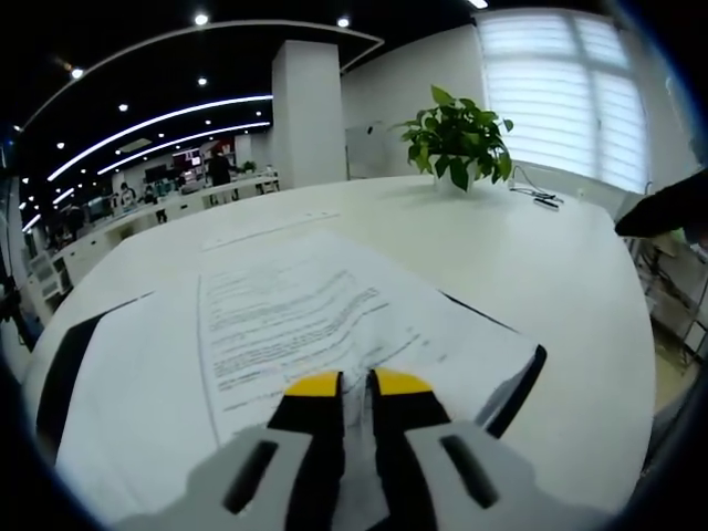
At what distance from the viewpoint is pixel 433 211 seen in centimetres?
47.3

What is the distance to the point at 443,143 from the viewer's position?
589 mm

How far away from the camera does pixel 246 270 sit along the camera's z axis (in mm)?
243

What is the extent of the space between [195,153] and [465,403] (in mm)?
5412

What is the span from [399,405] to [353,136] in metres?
3.725

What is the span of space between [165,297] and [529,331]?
364 millimetres

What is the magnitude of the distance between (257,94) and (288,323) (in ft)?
17.843

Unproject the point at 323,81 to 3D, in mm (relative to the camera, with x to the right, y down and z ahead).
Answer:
(-405, -2256, 2188)

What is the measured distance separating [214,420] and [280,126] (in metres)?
3.074

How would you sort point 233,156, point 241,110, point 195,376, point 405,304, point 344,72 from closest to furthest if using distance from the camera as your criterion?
point 195,376 < point 405,304 < point 344,72 < point 241,110 < point 233,156

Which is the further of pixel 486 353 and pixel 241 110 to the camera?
pixel 241 110

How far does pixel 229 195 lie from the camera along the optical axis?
13.007 feet

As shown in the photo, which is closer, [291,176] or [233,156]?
[291,176]

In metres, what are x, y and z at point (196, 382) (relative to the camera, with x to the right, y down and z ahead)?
(-0.101, 0.074, 0.107)

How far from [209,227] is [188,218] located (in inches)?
12.37

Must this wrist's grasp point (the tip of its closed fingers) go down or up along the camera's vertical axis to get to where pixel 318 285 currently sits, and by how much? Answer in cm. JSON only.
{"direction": "up", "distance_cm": 4.0}

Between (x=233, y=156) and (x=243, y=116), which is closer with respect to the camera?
(x=243, y=116)

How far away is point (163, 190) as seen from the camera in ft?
11.983

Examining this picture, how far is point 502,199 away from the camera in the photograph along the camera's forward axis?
0.642m

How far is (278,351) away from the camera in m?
0.136

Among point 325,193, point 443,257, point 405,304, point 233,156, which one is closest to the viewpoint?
point 405,304

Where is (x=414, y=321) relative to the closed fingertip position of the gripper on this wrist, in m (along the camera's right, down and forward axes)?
(0.037, -0.019, 0.040)

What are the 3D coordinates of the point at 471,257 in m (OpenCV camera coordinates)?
(0.144, -0.009, 0.265)

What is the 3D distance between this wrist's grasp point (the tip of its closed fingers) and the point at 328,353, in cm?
2.8

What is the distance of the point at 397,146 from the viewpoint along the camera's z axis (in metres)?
2.744

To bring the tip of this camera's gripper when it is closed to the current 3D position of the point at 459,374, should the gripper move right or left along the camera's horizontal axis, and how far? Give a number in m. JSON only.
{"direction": "right", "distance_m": 0.054}

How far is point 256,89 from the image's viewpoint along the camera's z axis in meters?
3.535
